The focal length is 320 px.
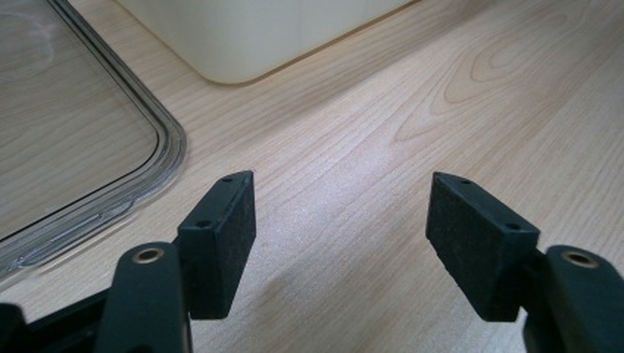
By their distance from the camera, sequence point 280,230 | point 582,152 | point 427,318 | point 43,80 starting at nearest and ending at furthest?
point 427,318, point 280,230, point 582,152, point 43,80

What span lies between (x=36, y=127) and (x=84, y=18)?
0.11 m

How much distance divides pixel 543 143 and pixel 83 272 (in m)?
0.22

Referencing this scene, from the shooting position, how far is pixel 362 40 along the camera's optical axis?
21.9 cm

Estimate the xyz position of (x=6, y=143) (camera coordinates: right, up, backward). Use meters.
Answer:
(-0.149, 0.016, -0.155)

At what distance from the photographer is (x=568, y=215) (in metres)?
0.14

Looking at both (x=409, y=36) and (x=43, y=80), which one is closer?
(x=43, y=80)

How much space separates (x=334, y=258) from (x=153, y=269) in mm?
75

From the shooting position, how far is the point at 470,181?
0.09m

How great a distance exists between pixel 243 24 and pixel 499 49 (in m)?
0.17

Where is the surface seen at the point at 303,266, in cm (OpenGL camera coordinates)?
(-0.3, -3.4, -12.2)

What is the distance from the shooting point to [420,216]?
0.14 meters

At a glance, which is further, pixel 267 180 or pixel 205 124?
pixel 205 124

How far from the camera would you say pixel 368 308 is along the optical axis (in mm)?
113

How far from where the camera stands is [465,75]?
0.643 feet

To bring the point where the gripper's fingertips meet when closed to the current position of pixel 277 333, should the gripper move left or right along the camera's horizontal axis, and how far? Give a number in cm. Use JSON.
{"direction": "left", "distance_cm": 2.1}

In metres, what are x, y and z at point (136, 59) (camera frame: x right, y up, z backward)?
(-0.111, 0.074, -0.200)

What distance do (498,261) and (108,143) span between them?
0.555ft

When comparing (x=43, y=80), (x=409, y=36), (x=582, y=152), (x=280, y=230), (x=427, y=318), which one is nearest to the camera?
(x=427, y=318)

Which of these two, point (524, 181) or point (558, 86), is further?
point (558, 86)

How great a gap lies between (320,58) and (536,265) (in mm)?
173

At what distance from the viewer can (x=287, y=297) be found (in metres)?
0.12

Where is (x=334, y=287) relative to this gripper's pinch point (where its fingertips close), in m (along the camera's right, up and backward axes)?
(-0.001, -0.033, -0.004)

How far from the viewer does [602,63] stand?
0.21 meters

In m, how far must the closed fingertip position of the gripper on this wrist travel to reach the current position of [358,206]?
0.03

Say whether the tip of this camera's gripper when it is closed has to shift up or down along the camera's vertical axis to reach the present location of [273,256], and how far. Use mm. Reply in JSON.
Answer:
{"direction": "down", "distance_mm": 24}

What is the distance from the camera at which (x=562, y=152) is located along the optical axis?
15.9 centimetres
